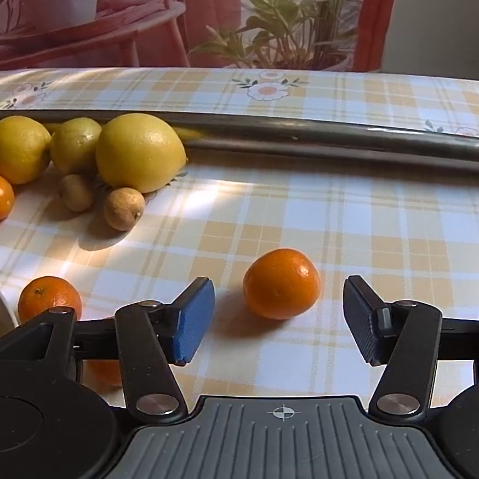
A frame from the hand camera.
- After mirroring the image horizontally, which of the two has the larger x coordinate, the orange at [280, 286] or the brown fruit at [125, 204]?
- the brown fruit
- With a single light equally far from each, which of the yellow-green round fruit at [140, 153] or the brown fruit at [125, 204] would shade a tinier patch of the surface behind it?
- the brown fruit
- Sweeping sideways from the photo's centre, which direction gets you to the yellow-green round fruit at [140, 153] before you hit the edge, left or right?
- left
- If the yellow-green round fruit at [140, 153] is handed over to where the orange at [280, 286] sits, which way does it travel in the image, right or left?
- right
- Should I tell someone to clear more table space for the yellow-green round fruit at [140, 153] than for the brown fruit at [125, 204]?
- yes
